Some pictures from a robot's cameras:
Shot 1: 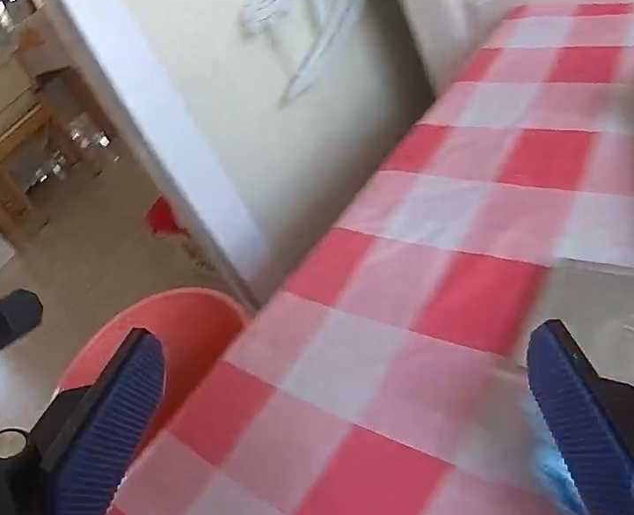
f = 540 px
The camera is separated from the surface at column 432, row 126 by 38.7 centimetres.
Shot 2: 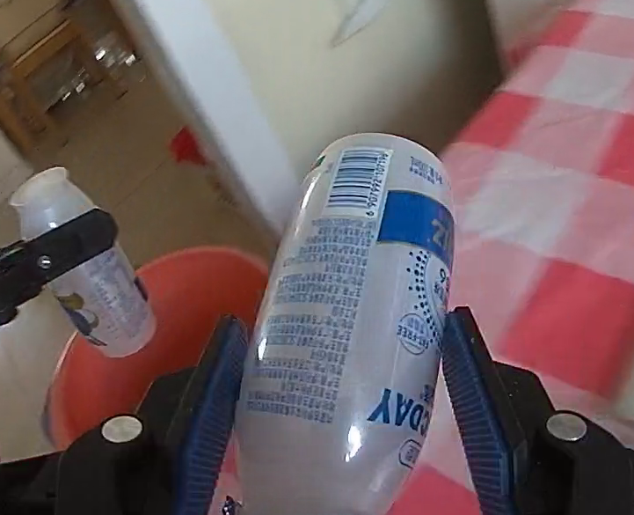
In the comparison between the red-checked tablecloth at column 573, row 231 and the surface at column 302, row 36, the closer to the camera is the red-checked tablecloth at column 573, row 231.
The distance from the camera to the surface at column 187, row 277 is 46.0 centimetres.
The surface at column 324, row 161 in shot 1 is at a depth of 66.3 centimetres.
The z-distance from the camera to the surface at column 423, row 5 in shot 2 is 56.8 centimetres.
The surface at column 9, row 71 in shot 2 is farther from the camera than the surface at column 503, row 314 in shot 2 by 161.2 centimetres.
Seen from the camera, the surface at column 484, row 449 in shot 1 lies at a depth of 21.2 centimetres.
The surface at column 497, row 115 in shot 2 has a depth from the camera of 31.1 centimetres.
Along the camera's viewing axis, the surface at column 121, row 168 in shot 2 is 175.2 centimetres out.
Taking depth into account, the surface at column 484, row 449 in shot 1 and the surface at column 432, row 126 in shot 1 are 25.2 centimetres apart.
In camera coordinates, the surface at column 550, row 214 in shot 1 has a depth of 28.0 centimetres.
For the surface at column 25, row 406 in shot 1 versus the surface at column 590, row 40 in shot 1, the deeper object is the surface at column 25, row 406 in shot 1.
